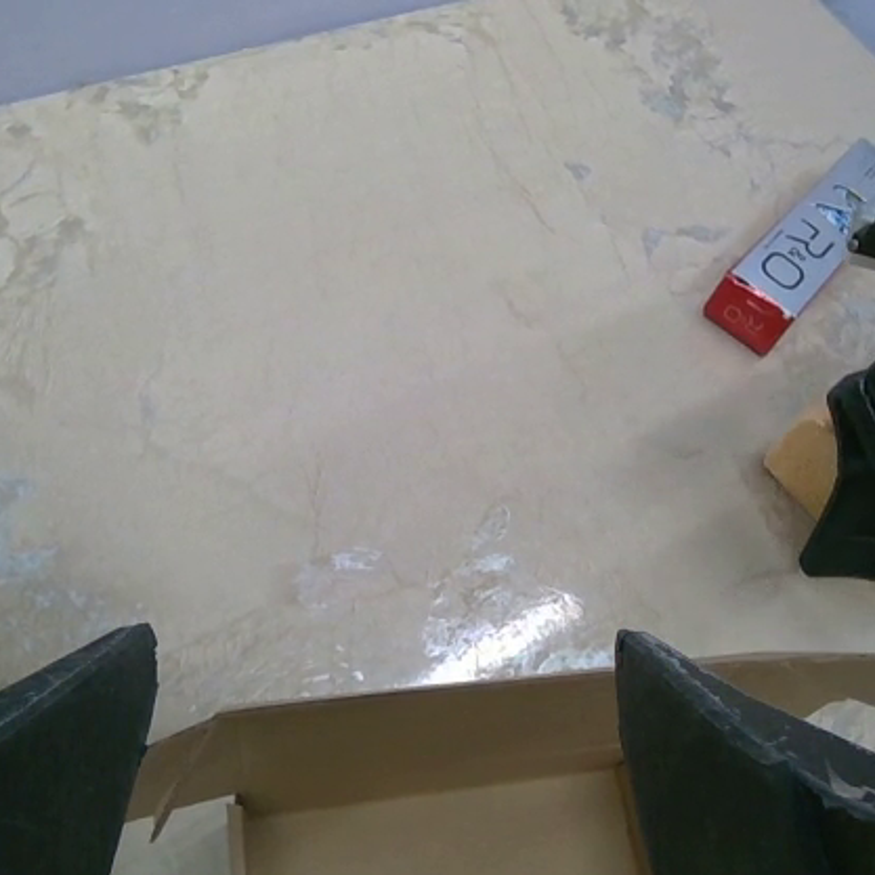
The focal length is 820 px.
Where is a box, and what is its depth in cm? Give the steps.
Position in the image: (756, 303)
Endpoints: (779, 221), (835, 268)
Apparent size = √((835 - 779)² + (268 - 221)²) = 73 px
Actual size ≈ 4.5 cm
Depth = focal length · actual size / apparent size = 820 · 4.5 / 73 = 50.5 cm
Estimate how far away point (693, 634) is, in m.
0.425
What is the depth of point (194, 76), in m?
0.526
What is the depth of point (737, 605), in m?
0.437
